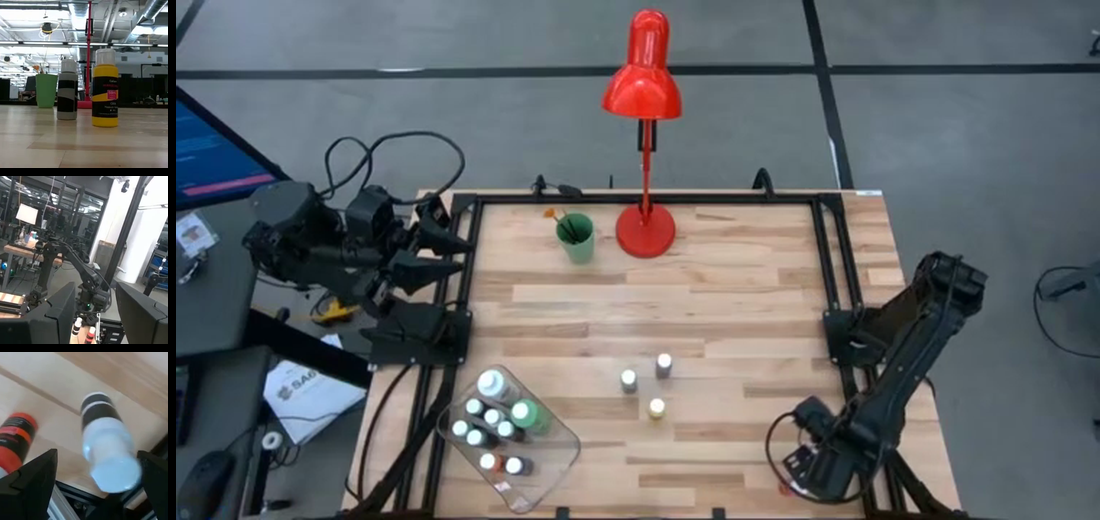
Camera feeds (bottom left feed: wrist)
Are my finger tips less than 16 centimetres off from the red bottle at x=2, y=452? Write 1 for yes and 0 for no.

1

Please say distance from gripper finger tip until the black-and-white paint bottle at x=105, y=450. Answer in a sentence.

The straight-line distance between the gripper tips and the black-and-white paint bottle at x=105, y=450 is 1.6 centimetres.

